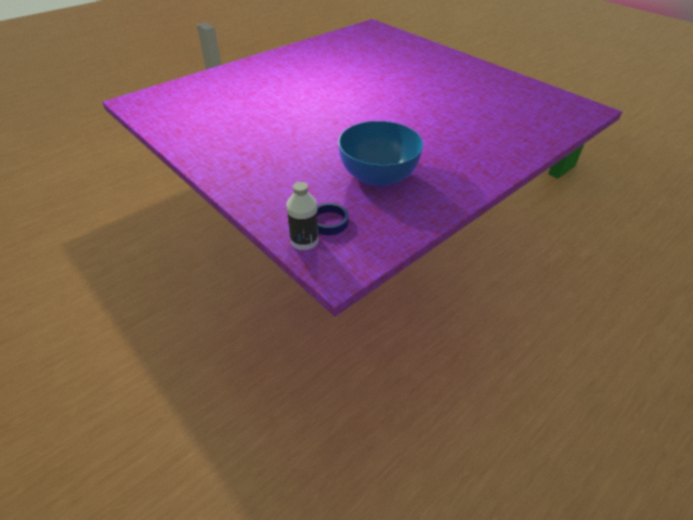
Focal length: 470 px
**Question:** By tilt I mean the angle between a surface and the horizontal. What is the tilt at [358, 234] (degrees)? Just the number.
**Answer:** 0

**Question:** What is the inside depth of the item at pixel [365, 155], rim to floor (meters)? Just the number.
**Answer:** 0.101

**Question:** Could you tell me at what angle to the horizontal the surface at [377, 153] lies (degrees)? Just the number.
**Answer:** 44

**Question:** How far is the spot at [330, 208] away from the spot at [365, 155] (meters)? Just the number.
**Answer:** 0.236

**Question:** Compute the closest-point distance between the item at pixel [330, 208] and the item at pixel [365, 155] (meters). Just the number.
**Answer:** 0.090

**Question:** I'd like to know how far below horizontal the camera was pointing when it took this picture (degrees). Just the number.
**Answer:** 45

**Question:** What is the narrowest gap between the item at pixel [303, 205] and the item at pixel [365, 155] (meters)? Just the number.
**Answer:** 0.174

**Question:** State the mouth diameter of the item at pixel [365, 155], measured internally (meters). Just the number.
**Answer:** 0.206

